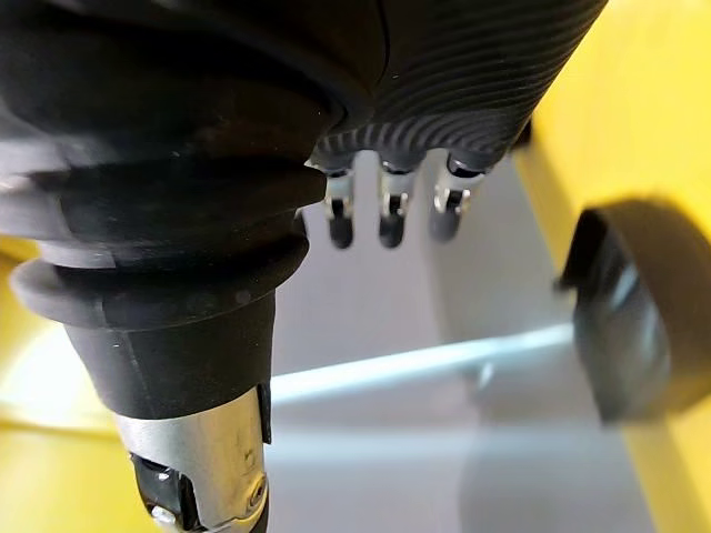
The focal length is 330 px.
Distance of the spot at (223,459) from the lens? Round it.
8 cm

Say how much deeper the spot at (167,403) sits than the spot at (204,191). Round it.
2 cm

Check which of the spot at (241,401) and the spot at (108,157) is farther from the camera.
The spot at (241,401)

